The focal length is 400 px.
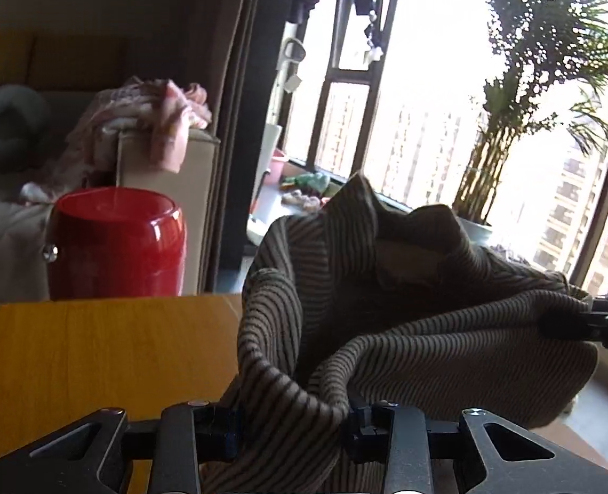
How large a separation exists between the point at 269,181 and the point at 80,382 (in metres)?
3.575

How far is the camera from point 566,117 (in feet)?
5.457

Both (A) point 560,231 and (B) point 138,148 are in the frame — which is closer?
(B) point 138,148

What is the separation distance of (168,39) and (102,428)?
1.753 metres

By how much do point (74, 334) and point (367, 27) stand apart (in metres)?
3.232

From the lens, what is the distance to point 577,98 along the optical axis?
5.250 feet

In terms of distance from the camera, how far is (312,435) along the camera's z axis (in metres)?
0.102

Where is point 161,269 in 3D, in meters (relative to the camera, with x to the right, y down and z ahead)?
(-0.237, 0.034, 0.637)

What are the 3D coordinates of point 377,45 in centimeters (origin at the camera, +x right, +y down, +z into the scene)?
(59.5, -163.3, 287.8)

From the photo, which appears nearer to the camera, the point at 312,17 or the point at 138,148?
the point at 138,148

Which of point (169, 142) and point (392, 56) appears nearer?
point (169, 142)

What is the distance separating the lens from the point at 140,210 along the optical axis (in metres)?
0.619

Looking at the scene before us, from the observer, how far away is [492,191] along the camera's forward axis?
1942 mm

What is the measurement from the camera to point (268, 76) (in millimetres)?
1444

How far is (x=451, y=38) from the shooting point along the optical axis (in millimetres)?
2403

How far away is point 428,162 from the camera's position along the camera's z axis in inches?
106.71

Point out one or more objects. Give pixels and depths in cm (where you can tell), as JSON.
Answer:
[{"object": "table", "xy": [87, 359], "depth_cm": 29.7}, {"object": "striped garment", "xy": [396, 322]}]

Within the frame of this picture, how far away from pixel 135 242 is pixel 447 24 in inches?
108.23
